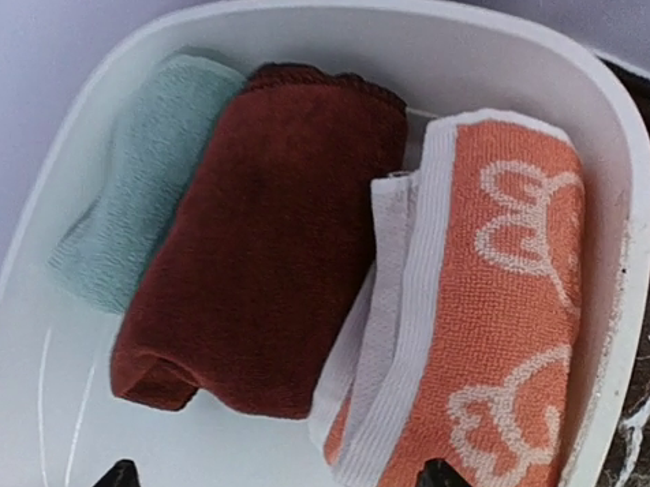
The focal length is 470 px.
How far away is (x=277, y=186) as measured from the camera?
0.589ft

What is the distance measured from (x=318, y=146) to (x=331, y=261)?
46 millimetres

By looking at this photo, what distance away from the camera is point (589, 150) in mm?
149

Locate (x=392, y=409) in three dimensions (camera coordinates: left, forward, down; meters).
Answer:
(-0.021, 0.133, 0.049)

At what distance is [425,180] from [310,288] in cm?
5.8

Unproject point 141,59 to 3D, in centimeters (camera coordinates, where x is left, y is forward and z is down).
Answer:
(10.0, 23.2, -10.3)

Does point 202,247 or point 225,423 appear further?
point 225,423

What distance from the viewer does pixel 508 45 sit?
15.4 cm

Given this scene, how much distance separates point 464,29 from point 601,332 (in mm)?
117

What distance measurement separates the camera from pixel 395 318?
151mm

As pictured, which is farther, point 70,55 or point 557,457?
point 70,55

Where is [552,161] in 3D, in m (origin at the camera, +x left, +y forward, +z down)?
(-0.077, 0.145, -0.028)

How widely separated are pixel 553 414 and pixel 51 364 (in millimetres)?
265

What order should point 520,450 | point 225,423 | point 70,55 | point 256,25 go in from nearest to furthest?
point 520,450 → point 256,25 → point 225,423 → point 70,55

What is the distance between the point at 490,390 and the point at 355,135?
11.4 centimetres

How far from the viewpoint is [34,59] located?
0.231 metres

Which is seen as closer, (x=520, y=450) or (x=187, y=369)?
(x=520, y=450)

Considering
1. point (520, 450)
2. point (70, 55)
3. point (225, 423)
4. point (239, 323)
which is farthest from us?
point (70, 55)

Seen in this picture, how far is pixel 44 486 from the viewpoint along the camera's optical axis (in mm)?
231

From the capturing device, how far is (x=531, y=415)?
0.116 metres

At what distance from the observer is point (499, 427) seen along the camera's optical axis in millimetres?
117

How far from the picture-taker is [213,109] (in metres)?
0.220

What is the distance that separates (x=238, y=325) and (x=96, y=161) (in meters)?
0.144
